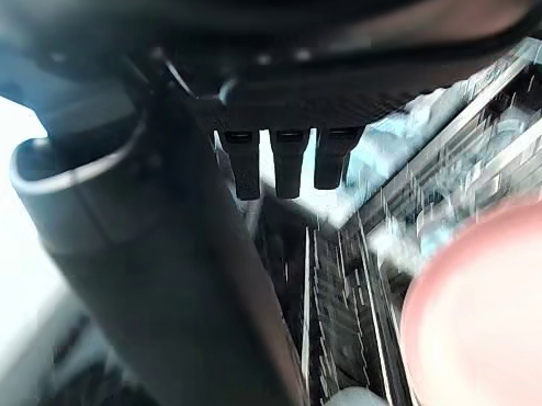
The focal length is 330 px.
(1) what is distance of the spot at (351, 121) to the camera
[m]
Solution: 0.072 meters
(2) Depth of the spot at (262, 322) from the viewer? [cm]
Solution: 6.9 centimeters
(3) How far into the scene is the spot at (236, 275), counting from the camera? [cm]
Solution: 6.2 centimeters
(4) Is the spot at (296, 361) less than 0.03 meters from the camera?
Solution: no
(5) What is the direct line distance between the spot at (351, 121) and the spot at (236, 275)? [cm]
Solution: 4.1 centimeters
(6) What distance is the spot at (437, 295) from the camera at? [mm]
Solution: 281 millimeters
